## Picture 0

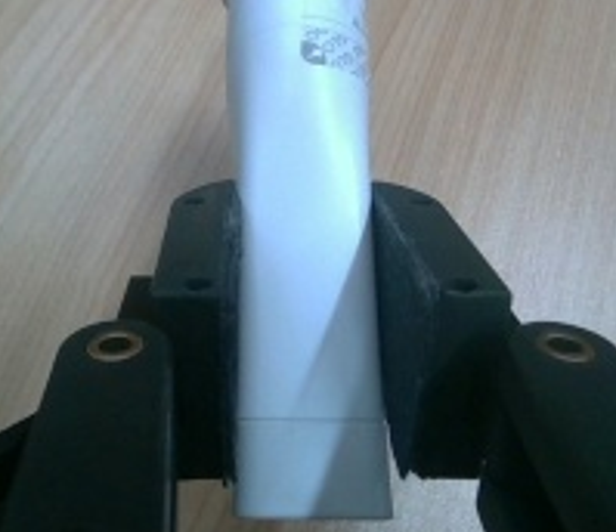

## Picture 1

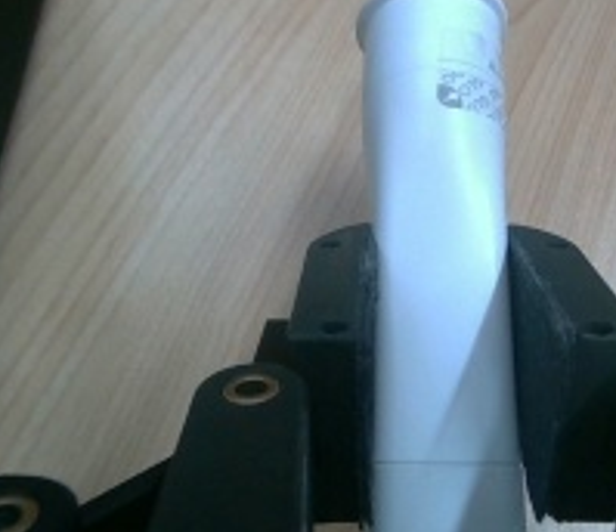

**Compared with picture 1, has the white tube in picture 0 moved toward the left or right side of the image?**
left

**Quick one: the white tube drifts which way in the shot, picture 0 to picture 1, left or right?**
right

